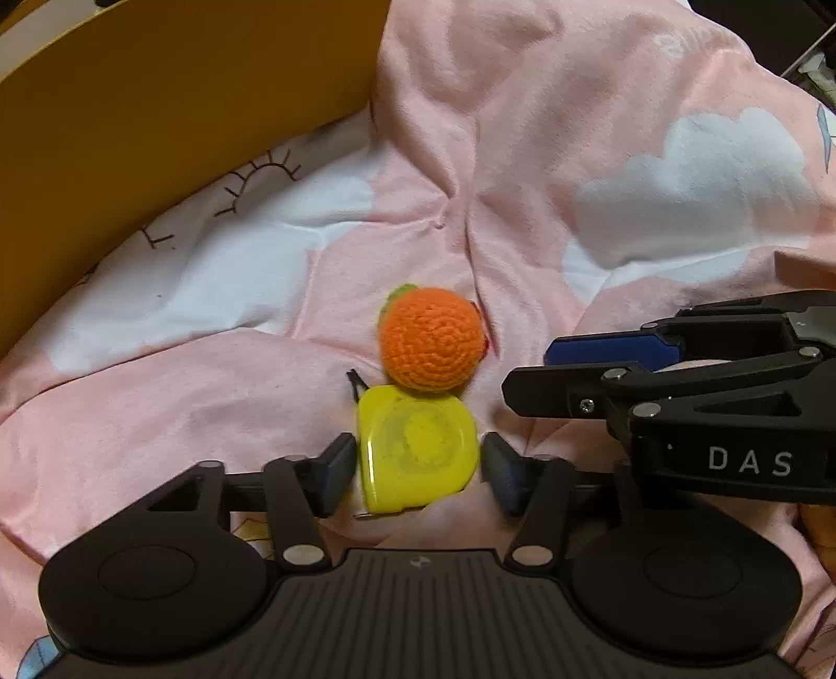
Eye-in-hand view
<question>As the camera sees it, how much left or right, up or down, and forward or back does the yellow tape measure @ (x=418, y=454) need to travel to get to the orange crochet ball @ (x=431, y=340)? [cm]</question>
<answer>right: 0.5 centimetres, then up: 4.2 centimetres, then forward: 1.0 centimetres</answer>
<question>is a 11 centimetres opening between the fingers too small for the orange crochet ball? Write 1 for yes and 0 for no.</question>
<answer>0</answer>
